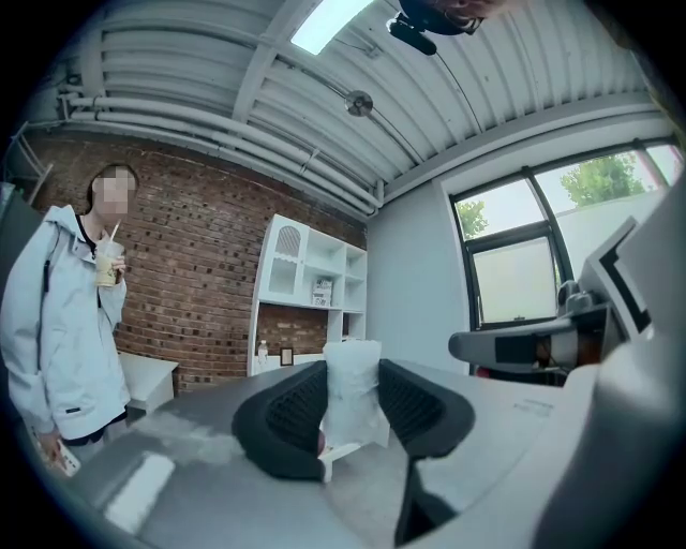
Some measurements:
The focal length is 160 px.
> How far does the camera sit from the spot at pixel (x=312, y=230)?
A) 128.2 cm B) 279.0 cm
A
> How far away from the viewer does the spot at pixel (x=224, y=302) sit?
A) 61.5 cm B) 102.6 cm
B
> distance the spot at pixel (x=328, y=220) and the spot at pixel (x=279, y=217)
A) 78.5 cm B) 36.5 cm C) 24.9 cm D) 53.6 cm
A
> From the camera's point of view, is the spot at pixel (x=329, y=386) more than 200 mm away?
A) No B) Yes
A
